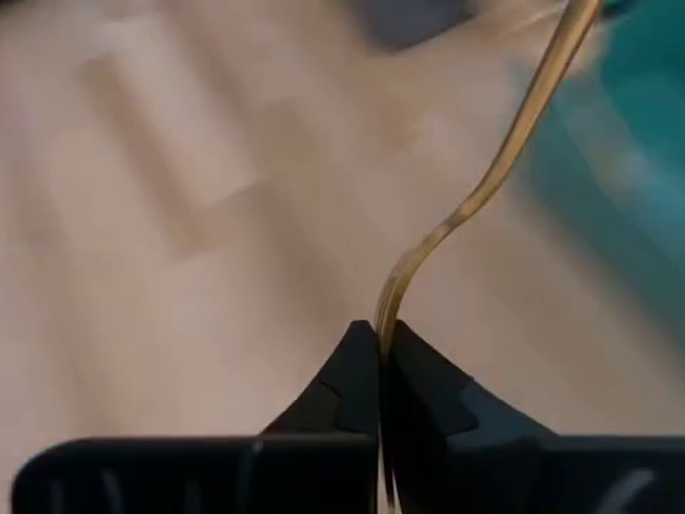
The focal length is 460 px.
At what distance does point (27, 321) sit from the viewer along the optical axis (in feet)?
0.872

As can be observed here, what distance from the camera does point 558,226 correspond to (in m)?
0.254

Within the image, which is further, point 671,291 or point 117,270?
point 117,270

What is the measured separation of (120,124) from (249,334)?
18.5 centimetres

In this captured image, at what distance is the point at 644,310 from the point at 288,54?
0.275m

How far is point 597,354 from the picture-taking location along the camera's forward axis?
0.225 meters

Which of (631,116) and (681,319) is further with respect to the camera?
(631,116)

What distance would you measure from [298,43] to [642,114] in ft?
0.754

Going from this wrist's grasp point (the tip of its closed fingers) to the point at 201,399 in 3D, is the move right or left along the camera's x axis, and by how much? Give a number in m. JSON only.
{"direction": "left", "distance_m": 0.082}

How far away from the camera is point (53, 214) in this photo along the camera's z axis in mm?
295

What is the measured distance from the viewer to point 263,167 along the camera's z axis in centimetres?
29.3

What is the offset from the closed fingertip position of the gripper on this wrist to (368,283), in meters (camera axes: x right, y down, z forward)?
(0.005, -0.005, 0.144)

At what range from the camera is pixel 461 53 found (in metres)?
0.314

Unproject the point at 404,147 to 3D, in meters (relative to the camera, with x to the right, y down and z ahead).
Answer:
(0.038, -0.068, 0.287)

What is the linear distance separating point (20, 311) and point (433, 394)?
0.935ft

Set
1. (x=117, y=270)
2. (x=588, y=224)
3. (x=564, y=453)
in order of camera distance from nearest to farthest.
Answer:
(x=564, y=453) < (x=588, y=224) < (x=117, y=270)

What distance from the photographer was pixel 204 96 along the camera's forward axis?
324mm

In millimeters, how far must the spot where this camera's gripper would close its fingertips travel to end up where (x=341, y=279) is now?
147

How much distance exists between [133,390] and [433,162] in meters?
0.213

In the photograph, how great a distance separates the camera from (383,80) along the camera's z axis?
31.1 cm

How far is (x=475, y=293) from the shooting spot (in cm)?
24.5

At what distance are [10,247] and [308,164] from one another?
196 mm

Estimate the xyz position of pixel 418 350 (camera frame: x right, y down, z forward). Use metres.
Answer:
(0.015, 0.018, 0.089)

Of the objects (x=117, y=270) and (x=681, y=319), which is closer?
(x=681, y=319)

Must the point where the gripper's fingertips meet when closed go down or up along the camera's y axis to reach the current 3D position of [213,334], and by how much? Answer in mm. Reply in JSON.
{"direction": "down", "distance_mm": 23}

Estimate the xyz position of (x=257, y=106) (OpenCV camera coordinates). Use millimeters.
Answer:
(-58, -102, 314)

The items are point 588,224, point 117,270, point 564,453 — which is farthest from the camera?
point 117,270
